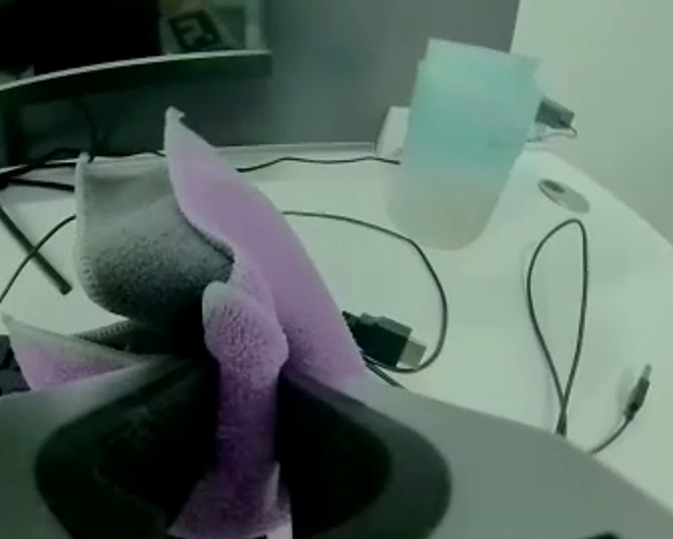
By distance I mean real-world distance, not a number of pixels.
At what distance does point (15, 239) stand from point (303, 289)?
0.231 m

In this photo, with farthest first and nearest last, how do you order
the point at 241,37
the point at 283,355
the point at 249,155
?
the point at 249,155, the point at 241,37, the point at 283,355

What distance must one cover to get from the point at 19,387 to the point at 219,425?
0.088m

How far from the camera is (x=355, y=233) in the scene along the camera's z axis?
0.778 ft

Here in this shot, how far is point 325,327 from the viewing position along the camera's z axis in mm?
114

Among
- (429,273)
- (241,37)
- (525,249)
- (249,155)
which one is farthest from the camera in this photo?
(249,155)

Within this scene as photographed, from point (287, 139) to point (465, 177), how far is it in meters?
0.195

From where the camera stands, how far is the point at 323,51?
0.247 m

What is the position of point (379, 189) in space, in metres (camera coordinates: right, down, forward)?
(0.043, -0.075, 0.292)

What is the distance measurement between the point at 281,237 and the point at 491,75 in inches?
5.89

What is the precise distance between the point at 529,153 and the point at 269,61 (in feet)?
1.471

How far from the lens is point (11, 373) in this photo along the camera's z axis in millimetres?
84

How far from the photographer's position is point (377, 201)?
0.276m

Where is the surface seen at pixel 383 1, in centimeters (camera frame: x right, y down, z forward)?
(6.0, -24.5, 22.7)

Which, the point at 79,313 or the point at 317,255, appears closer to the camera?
the point at 79,313

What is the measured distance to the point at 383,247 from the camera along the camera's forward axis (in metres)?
0.230

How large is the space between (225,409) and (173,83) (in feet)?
0.563

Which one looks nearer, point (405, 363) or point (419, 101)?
point (405, 363)

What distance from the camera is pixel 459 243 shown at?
0.232 meters

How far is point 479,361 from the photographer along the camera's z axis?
174 mm

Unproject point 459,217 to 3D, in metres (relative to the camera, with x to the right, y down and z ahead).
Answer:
(0.087, -0.034, 0.214)

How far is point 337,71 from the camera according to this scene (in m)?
0.266

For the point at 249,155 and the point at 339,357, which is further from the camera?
the point at 249,155
